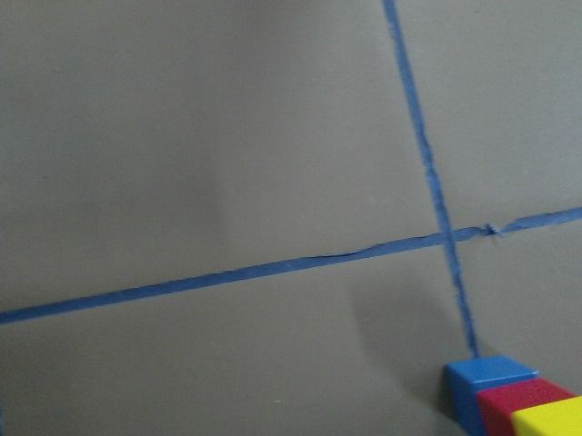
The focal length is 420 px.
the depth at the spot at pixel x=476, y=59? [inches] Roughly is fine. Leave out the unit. 15
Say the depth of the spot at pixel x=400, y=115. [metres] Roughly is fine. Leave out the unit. 0.37
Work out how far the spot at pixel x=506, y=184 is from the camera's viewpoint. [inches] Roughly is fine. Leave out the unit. 14
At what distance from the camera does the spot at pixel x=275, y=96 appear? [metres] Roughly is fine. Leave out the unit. 0.37
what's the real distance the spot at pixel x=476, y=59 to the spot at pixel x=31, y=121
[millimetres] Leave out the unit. 398
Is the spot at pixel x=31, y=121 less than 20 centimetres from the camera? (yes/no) No.
